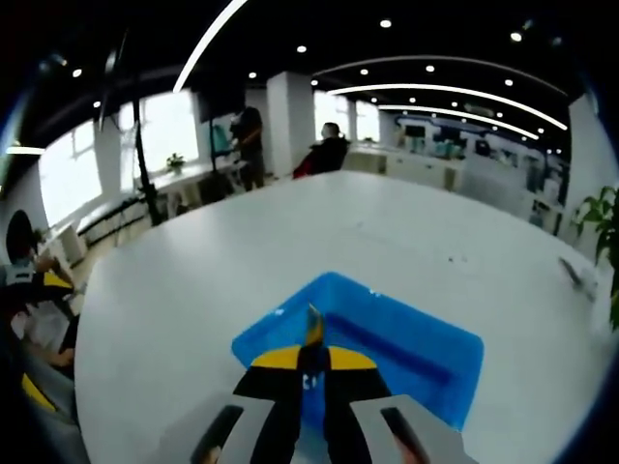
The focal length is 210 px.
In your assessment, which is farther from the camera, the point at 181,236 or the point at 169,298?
the point at 181,236

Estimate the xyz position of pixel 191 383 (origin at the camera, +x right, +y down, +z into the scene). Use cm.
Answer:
(-11.8, 13.5, 14.2)

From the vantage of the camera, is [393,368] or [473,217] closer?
[393,368]

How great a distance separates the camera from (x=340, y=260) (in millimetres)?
320

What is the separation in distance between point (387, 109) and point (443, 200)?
5.765 metres

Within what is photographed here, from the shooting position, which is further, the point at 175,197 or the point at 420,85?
the point at 420,85

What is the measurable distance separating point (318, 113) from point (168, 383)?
5163mm

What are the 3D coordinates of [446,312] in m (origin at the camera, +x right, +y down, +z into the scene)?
(0.167, 0.084, 0.207)

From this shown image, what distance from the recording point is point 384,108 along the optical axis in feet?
15.286

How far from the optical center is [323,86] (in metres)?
3.883

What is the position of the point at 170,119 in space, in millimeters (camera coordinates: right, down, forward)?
(-2642, -2359, 2601)

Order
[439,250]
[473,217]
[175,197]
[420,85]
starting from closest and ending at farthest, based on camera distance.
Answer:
[439,250]
[473,217]
[175,197]
[420,85]

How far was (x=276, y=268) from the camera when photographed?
309 millimetres

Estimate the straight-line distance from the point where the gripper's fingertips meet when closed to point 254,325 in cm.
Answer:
5.7

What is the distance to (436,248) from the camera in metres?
0.335

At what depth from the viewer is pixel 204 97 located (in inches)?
47.22

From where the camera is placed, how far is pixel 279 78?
9.157 feet

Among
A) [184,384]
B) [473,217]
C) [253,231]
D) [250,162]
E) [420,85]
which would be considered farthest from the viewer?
[420,85]

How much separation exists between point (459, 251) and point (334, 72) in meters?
4.683

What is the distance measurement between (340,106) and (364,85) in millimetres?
1029

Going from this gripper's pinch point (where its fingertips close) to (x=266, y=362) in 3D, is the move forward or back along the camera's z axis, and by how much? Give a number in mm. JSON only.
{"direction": "back", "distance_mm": 44}

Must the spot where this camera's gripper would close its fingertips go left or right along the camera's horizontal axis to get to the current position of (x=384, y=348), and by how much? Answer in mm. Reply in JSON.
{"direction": "right", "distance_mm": 67}

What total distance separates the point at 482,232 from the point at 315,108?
4.830 m

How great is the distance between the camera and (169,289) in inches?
10.35

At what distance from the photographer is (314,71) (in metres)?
2.941

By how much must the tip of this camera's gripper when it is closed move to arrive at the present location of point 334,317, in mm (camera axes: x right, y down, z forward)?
(20, 16, 87)

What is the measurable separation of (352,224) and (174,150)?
13.395 feet
